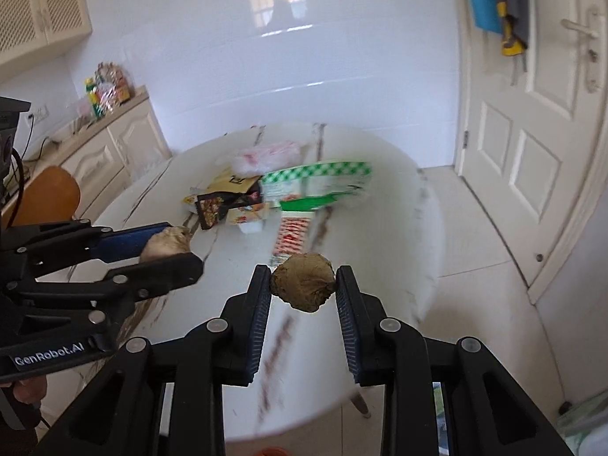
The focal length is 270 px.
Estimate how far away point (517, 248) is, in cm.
83.5
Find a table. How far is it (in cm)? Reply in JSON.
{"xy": [392, 239], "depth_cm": 24.6}
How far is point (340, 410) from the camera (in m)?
0.625
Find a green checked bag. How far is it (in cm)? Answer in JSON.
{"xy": [321, 182], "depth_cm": 29.6}
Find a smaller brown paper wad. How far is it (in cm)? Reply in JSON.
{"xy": [303, 281], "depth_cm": 11.1}
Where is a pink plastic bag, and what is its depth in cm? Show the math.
Pixel: (265, 154)
Opposite edges: (230, 165), (301, 154)
Size in pixels = sqrt((301 - 230)^2 + (165 - 154)^2) = 72 px
Physical size ≈ 9.6 cm
Depth = focal length * physical size / size in pixels = 270 * 9.6 / 72 = 36.0 cm
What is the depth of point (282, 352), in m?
0.177
